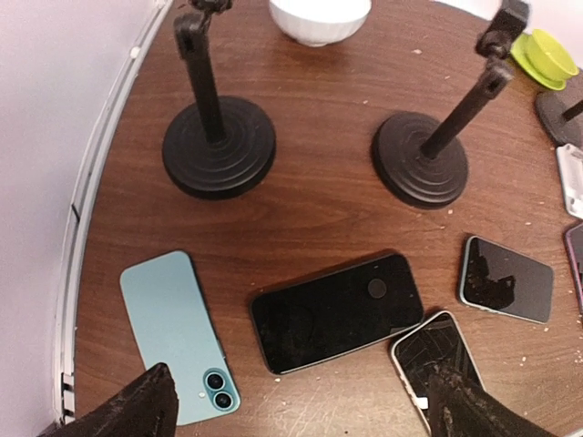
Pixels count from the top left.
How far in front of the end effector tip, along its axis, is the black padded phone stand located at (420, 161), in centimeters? Estimated 22.7 cm.
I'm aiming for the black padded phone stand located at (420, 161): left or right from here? Right, that's it.
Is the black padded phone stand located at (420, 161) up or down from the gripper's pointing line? Move up.
